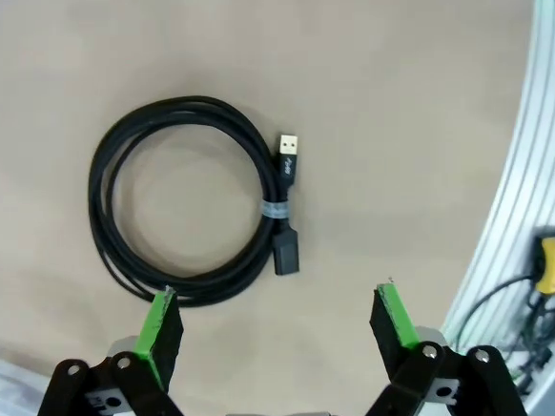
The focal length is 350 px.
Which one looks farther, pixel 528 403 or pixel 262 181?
pixel 528 403

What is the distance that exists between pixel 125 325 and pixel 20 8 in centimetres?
29.2

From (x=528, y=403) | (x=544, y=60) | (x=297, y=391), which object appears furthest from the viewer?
(x=528, y=403)

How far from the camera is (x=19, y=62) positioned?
0.203 meters

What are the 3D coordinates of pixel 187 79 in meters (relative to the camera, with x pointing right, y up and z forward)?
(-0.061, 0.087, 0.218)

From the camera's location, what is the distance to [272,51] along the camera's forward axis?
0.214m

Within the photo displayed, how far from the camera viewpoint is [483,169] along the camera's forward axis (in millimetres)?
244

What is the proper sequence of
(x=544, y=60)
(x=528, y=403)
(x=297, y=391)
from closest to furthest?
1. (x=297, y=391)
2. (x=544, y=60)
3. (x=528, y=403)

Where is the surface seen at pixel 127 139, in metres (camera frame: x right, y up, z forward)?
(-0.103, 0.047, 0.220)

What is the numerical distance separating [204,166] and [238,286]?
0.091 m

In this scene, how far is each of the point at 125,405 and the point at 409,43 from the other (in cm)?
25.9

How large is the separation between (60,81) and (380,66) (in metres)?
0.234

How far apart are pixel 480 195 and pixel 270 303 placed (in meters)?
0.195

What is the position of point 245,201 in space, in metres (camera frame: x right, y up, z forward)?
(-0.023, 0.004, 0.246)

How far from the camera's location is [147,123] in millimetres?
213

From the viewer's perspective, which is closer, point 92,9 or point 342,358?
point 92,9

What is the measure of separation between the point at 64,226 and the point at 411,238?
0.282m

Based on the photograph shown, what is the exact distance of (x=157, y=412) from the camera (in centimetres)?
7.4

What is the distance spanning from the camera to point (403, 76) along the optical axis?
0.221 metres

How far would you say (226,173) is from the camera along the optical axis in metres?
0.239

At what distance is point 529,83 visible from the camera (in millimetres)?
359

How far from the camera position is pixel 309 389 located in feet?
1.017
